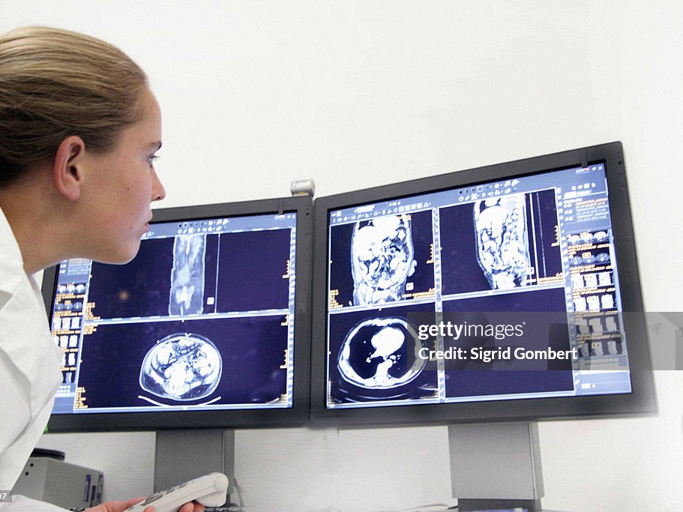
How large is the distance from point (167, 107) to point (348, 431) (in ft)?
3.06

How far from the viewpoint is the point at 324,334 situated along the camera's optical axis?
1.21 metres

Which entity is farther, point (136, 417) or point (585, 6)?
point (585, 6)

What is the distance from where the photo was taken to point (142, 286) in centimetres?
133

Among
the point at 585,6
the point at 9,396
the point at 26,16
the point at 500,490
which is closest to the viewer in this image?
the point at 9,396

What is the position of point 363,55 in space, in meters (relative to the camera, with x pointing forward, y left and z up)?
(1.65, -0.05, 0.47)

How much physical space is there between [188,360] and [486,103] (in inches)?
32.3

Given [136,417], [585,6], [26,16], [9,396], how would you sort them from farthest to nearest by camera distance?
[26,16] → [585,6] → [136,417] → [9,396]

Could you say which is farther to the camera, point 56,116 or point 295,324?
point 295,324

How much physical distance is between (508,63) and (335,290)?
0.66 m

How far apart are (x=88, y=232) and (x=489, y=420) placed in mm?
650

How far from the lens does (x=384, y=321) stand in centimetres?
117

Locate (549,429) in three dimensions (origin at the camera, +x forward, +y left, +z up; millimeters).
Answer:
(1290, -385, -320)

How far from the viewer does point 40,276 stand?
1.70m

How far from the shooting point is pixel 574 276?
1.05 m

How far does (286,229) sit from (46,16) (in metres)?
1.12

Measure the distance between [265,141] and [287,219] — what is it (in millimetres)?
406

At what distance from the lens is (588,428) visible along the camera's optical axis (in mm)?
1262

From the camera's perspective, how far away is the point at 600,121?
141 cm

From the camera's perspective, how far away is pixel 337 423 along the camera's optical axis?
116 cm

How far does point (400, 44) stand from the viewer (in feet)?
5.31

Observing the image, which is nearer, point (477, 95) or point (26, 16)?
point (477, 95)

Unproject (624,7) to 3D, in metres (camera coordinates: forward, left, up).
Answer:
(1.44, -0.58, 0.51)
